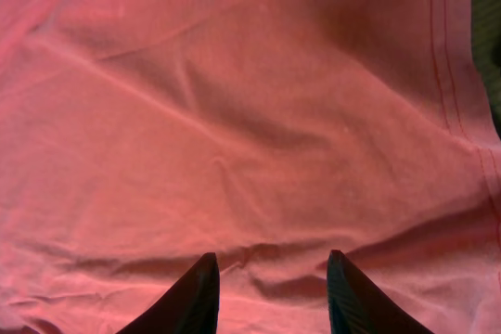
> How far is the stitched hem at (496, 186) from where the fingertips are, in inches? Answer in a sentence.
I'd put it at 5.8 inches.
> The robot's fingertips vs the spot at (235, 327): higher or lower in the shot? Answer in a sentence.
In the shot, the robot's fingertips appear higher than the spot at (235, 327).
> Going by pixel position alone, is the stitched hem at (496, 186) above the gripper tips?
Yes.
